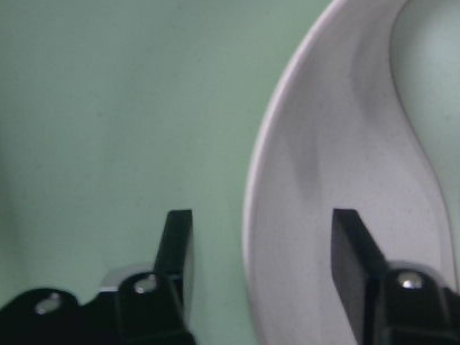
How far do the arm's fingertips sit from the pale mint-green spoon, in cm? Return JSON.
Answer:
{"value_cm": 9.2}
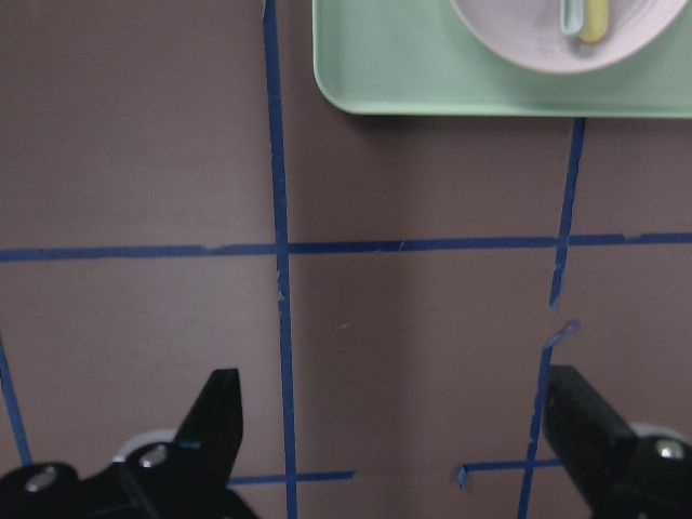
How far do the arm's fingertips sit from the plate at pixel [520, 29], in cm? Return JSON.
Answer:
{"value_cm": 31.9}
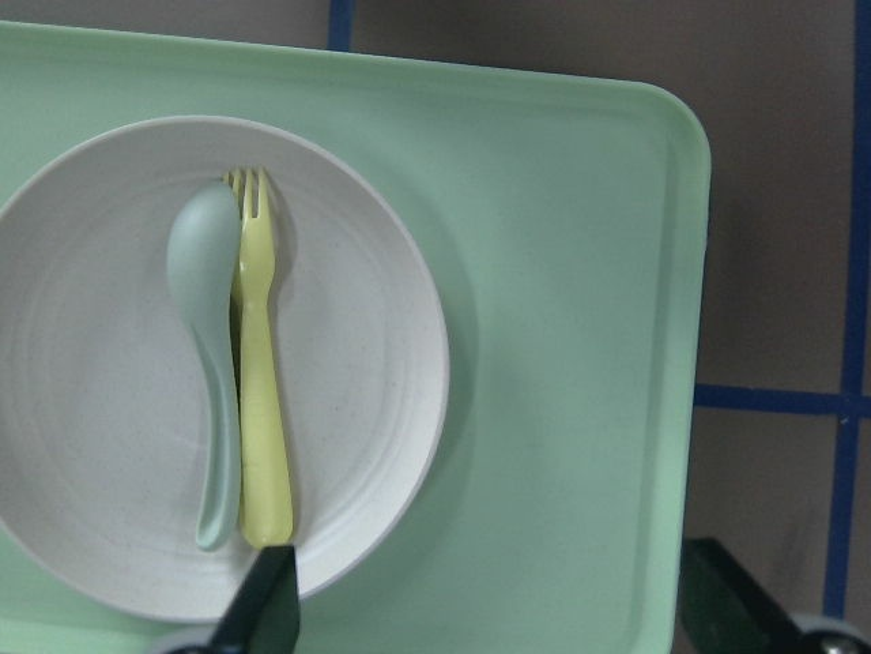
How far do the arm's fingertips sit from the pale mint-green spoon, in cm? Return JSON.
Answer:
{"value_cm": 18.4}
